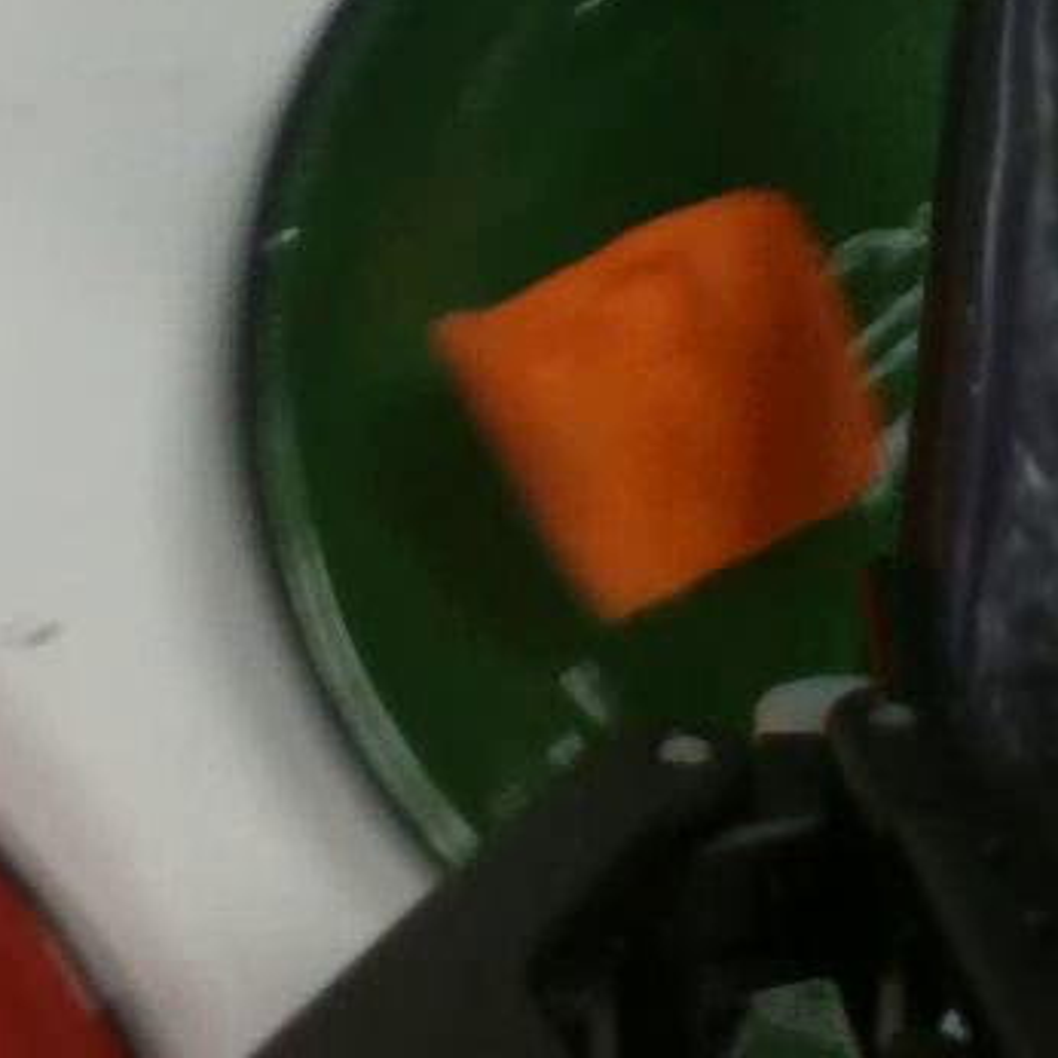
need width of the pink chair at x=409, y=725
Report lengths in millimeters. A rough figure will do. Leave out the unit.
no pink chair visible
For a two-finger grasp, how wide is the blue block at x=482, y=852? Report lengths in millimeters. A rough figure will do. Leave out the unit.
can't see any blue block
Locate an orange block with one point.
x=662, y=389
